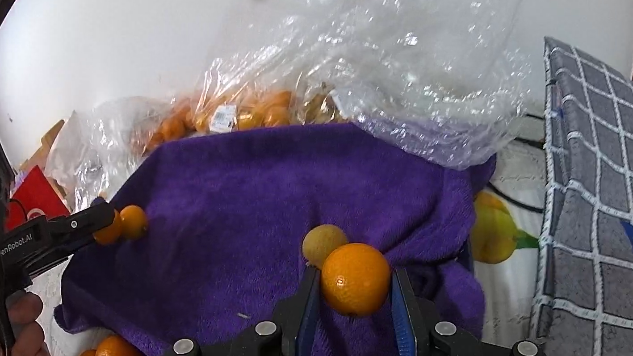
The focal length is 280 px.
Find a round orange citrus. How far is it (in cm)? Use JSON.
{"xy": [356, 272], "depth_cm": 11.0}
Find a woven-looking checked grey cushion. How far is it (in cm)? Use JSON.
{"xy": [577, 310], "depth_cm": 9.9}
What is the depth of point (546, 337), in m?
0.096
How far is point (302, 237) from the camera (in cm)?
18.3
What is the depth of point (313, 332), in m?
0.092
